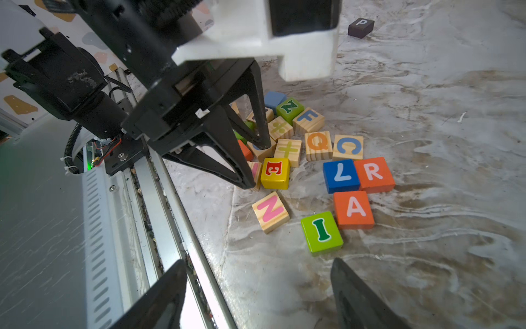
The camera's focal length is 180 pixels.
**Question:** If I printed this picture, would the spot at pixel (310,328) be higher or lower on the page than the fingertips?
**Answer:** Lower.

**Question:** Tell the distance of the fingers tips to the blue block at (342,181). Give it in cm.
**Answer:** 12.7 cm.

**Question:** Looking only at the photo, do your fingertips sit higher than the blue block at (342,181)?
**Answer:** No.

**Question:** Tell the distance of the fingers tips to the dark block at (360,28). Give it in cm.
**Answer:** 38.7 cm.

